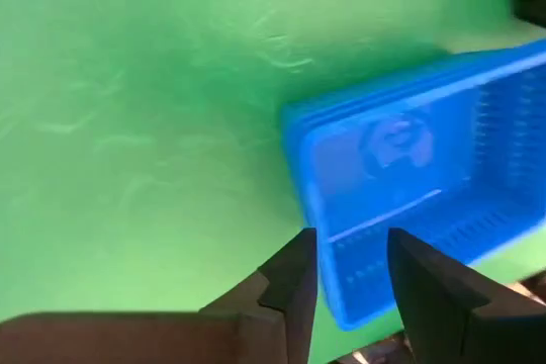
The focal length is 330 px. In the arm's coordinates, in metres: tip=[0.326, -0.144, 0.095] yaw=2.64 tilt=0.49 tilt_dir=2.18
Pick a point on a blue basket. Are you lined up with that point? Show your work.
Blue basket: at (426, 151)
Going straight down, the gripper lands at: (319, 201)
Gap right in the picture ≈ 0.104 m
Gap up in the picture ≈ -0.024 m (measured parallel to the ground, though from here the point appears above the landing spot)
Picture right, in the arm's axes = (cos(yaw), sin(yaw)) = (cos(2.64), sin(2.64)) = (-0.877, 0.481)
Picture up, in the arm's axes = (-sin(yaw), cos(yaw)) = (-0.481, -0.877)
Move = gap right · picture right + gap up · picture up = 0.104 · (-0.877, 0.481) + (-0.024) · (-0.481, -0.877) = (-0.080, 0.071) m
Target = tip + move = (0.326, -0.144) + (-0.080, 0.071) = (0.246, -0.073) m
Distance to move = √((-0.080)² + 0.071²) = 0.107 m
Lined up (within 0.02 m)? 0.107 ≥ 0.02, so no
